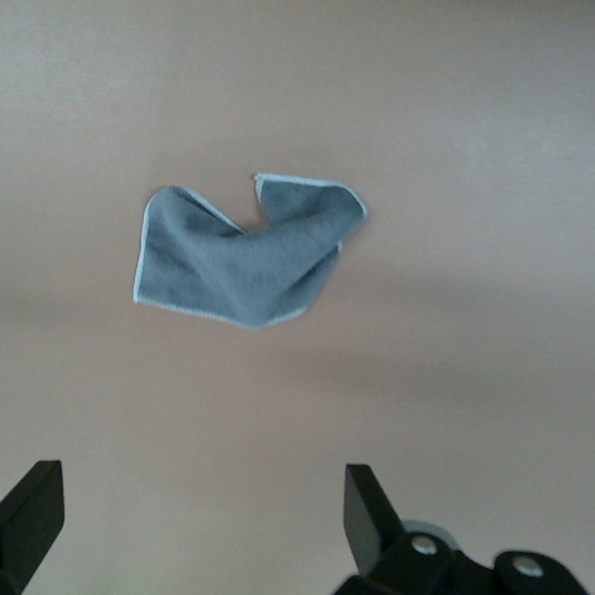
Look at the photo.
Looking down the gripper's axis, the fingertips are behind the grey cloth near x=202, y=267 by 12.5 inches.
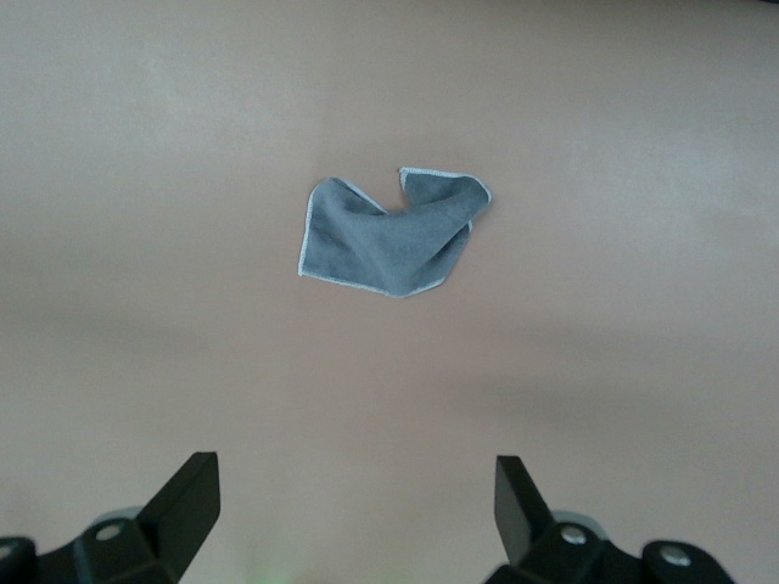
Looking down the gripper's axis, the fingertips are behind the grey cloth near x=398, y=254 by 15.5 inches.
